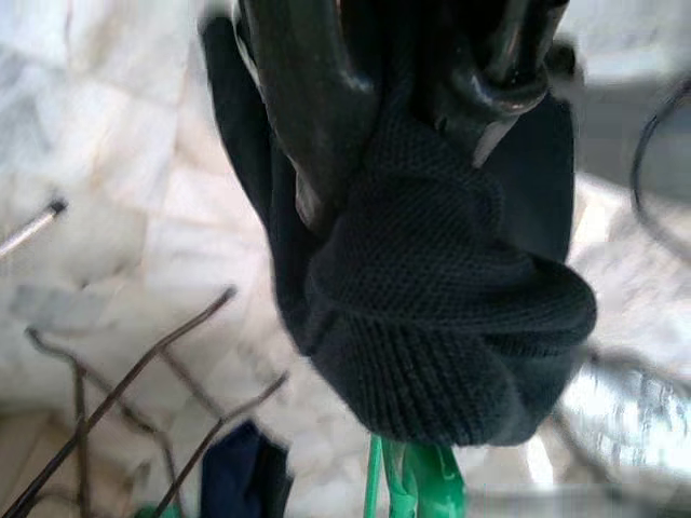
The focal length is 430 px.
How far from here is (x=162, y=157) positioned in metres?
0.87

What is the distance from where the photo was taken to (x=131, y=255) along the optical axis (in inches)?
39.89

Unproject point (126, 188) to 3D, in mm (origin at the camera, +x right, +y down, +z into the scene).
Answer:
(-461, -168, 909)

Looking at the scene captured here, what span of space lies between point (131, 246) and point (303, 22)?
105.8 centimetres

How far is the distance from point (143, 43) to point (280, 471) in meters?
0.80

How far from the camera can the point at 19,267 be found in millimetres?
1010

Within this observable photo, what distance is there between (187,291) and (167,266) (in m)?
0.09

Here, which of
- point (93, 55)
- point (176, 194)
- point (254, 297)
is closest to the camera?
point (93, 55)

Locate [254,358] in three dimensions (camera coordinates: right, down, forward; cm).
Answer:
(-27.5, 27.6, 131.0)

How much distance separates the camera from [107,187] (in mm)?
905

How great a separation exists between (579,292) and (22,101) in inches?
39.82

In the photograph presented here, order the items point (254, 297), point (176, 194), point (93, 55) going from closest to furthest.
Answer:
1. point (93, 55)
2. point (176, 194)
3. point (254, 297)

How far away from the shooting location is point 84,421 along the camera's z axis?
0.92 metres

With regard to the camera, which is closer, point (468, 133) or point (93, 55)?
point (468, 133)

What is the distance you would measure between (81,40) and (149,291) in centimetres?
57.9

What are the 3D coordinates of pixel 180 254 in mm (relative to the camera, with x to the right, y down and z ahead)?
(-391, -32, 1027)

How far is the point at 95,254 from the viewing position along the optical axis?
3.296 feet

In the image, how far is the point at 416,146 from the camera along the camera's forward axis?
5.7 centimetres

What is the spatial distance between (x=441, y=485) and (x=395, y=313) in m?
0.03

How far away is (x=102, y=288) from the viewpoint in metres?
1.07

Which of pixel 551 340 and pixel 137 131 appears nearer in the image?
pixel 551 340

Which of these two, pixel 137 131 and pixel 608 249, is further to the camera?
pixel 608 249

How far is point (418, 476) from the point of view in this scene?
6.7cm
